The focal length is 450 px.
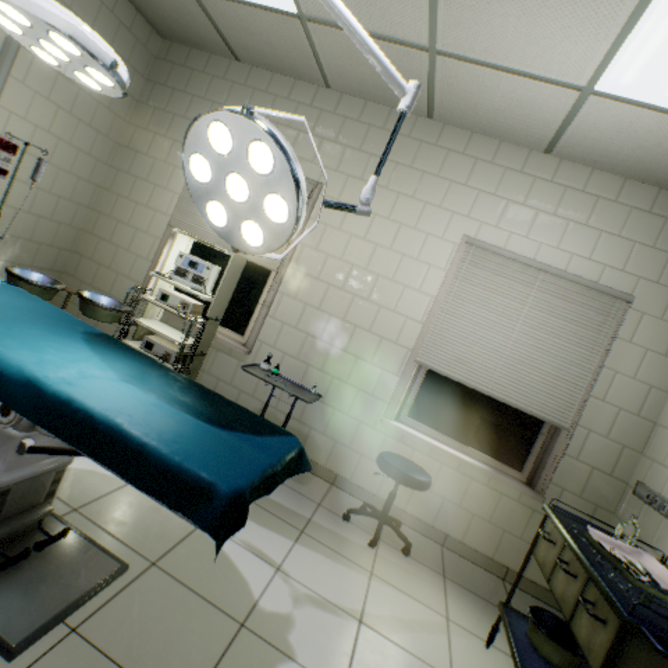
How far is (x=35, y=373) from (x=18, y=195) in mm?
3300

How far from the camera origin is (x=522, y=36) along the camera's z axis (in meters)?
2.48

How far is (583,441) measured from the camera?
3.65m

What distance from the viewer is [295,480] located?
376 centimetres

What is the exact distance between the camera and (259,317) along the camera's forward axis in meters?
4.15

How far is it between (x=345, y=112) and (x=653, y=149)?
242 cm

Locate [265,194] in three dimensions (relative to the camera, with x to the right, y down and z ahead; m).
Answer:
(-0.28, -0.57, 1.75)

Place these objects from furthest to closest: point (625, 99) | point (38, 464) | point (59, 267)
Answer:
point (59, 267), point (625, 99), point (38, 464)

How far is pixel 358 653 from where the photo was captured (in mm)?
2244

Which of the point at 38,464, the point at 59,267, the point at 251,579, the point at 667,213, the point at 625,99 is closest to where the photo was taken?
the point at 38,464

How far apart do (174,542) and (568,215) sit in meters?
3.66

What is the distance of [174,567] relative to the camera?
86.8 inches

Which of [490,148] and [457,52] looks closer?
[457,52]

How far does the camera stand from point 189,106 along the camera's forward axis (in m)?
4.35

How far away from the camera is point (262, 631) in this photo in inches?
82.3

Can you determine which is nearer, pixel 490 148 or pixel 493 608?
pixel 493 608

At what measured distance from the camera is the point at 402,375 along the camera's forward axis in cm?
390

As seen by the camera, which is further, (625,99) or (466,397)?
(466,397)

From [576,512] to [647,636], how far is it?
7.35 ft

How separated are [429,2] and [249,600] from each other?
11.0ft

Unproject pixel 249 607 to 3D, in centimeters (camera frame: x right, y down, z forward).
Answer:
(-41, 128, 219)

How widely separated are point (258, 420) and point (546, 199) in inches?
123

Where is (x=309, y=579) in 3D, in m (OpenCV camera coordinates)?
(-0.15, 1.37, 2.60)
